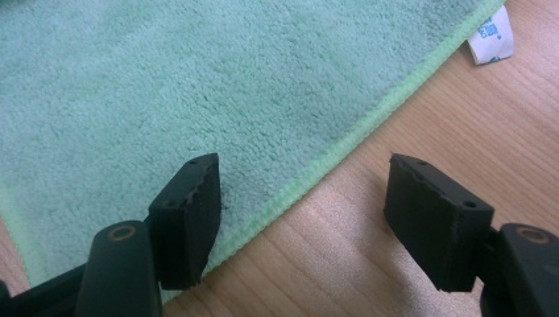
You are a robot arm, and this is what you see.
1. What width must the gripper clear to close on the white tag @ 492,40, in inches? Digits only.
0.8
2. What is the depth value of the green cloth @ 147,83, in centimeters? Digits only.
13.8
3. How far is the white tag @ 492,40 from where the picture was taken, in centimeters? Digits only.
13.9
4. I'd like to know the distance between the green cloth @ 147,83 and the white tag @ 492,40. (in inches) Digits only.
6.7
